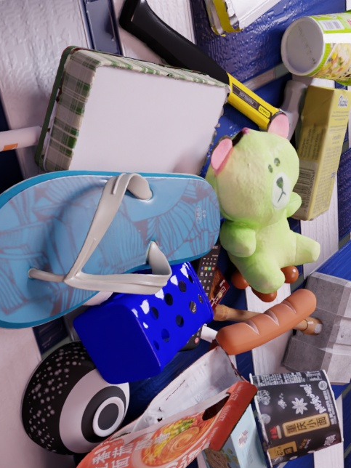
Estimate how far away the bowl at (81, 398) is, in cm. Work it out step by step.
Edges: (94, 364), (29, 438)
Physical span ~ 10.2 cm
Span in pixels = sqrt((94 - 29)**2 + (438 - 364)**2) = 98 px
Focal length ~ 670 px
Depth = focal length * physical span / span in pixels = 670 * 10.2 / 98 = 69.7 cm
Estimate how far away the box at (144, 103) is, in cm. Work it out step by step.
Edges: (46, 113), (223, 113)
Physical span ~ 17.0 cm
Span in pixels = 223 - 46 = 177 px
Depth = focal length * physical span / span in pixels = 670 * 17.0 / 177 = 64.4 cm
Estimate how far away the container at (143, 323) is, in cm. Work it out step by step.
Edges: (89, 356), (207, 295)
Physical span ~ 13.6 cm
Span in pixels = sqrt((207 - 89)**2 + (356 - 295)**2) = 133 px
Depth = focal length * physical span / span in pixels = 670 * 13.6 / 133 = 68.5 cm
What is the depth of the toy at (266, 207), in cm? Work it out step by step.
Edges: (236, 135), (275, 298)
Physical span ~ 19.4 cm
Span in pixels = sqrt((275 - 236)**2 + (298 - 135)**2) = 168 px
Depth = focal length * physical span / span in pixels = 670 * 19.4 / 168 = 77.4 cm
